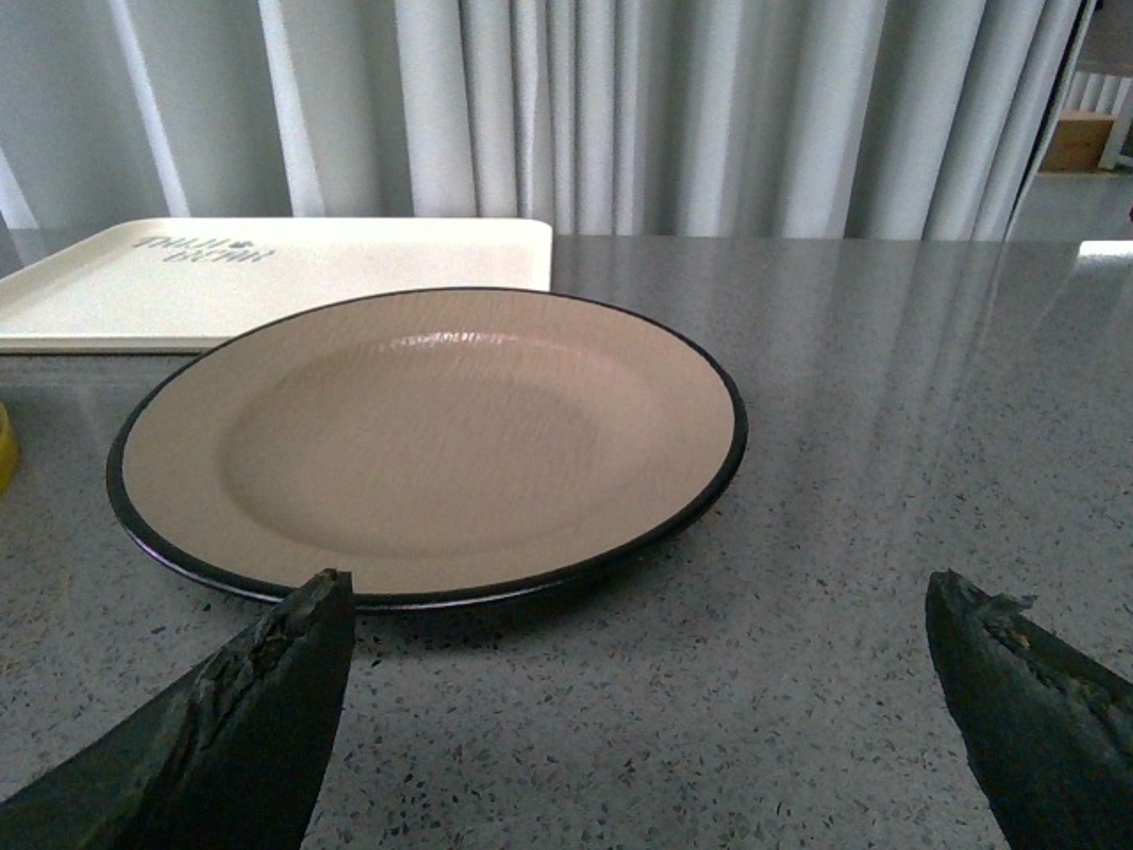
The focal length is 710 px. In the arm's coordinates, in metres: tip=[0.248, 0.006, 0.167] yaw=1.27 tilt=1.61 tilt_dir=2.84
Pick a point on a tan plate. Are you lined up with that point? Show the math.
Tan plate: at (457, 447)
Going straight down, the gripper lands: below the picture
Offset right in the picture ≈ -0.057 m
Offset up in the picture ≈ 0.179 m
Picture right, in the arm's axes = (cos(yaw), sin(yaw)) = (cos(1.27), sin(1.27)) = (0.296, 0.955)
Picture up, in the arm's axes = (-sin(yaw), cos(yaw)) = (-0.955, 0.296)
Move = offset right × picture right + offset up × picture up = -0.057 × (0.296, 0.955) + 0.179 × (-0.955, 0.296) = (-0.188, -0.001) m
Goal = tip + move = (0.248, 0.006) + (-0.188, -0.001) = (0.060, 0.005) m
Length of the move = √((-0.188)² + (-0.001)²) = 0.188 m
Lined up (within 0.02 m)? 0.188 ≥ 0.02, so no
